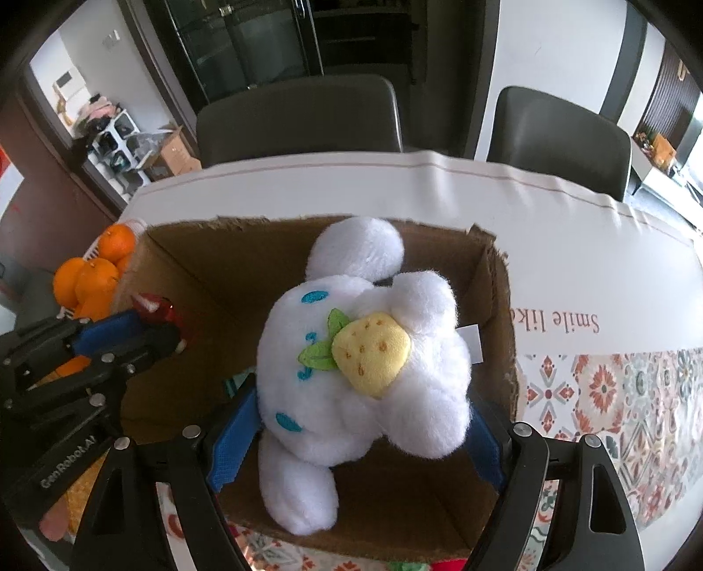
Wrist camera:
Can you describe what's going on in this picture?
Black gripper arms with blue pads reach around a fluffy white plush toy in an open box on a table, with oranges to the left and chairs behind.

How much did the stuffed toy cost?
Can't tell from the photo.

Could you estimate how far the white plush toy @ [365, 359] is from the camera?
Around 8.1 cm

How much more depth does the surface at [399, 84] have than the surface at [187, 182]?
Around 62.4 cm

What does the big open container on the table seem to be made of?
Brown cardboard.

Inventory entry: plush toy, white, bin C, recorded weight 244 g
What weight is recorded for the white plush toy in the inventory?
The recorded weight is 244 g.

